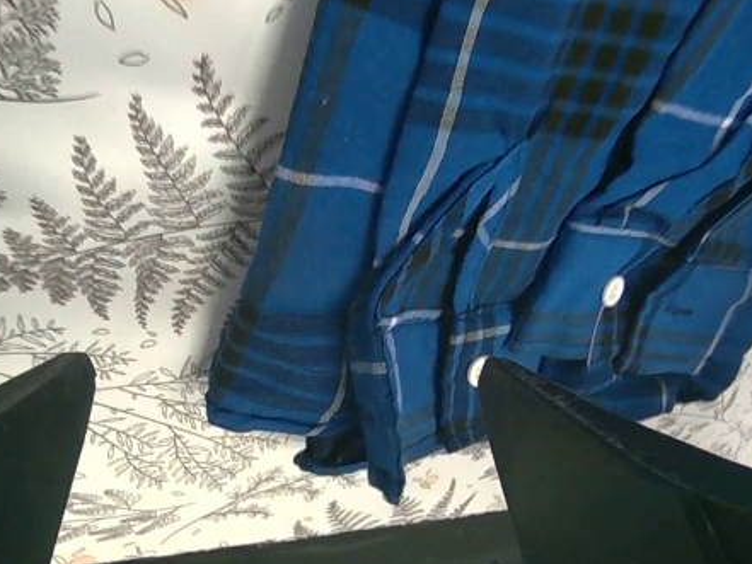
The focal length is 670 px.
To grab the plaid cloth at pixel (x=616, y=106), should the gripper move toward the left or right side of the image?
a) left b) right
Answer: b
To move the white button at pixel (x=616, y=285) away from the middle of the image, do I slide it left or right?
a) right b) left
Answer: a
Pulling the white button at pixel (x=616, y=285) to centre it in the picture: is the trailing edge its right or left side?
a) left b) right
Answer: b
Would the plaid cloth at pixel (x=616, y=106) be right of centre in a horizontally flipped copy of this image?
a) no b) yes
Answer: a
